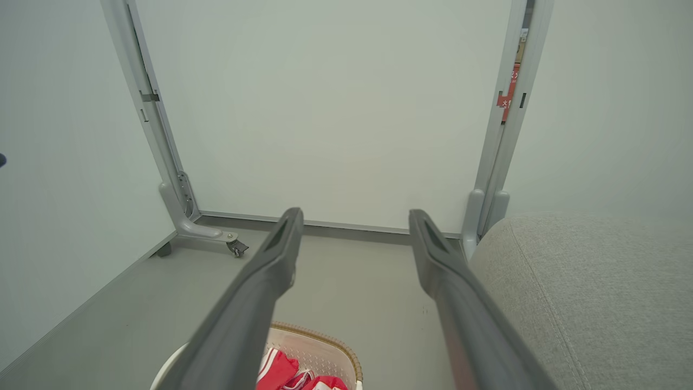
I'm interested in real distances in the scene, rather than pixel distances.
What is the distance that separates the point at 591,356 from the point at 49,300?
916mm

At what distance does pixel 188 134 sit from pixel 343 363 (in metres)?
0.799

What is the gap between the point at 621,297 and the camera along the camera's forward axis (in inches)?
10.54

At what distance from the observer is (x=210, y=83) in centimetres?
75.4

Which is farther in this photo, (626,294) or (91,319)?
(91,319)

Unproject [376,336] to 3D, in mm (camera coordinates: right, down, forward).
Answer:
(72, 329, 610)

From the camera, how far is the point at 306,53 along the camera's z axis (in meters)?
0.675

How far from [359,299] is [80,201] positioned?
0.704 m

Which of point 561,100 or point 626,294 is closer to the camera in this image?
point 626,294

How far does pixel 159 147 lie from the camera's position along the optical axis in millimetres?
790

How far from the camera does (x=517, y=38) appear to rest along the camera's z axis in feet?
1.907

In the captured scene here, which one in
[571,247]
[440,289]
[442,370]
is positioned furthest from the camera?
[442,370]

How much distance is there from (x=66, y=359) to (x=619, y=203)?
1.430 metres

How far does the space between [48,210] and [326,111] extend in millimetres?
657

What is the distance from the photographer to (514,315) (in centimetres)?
32.3

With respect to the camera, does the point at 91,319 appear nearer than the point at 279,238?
No

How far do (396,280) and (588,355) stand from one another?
21.16 inches

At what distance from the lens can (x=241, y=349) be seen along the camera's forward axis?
6.0 cm

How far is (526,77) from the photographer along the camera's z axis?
60.7 cm

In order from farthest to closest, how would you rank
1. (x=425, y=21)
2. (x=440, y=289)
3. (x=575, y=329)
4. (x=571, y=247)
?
(x=425, y=21) > (x=571, y=247) > (x=575, y=329) > (x=440, y=289)

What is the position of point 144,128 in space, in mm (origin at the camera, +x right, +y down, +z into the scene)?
(-554, -182, 719)

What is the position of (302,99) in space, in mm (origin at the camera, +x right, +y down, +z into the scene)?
(-118, -259, 729)

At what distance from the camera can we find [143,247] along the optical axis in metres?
0.752
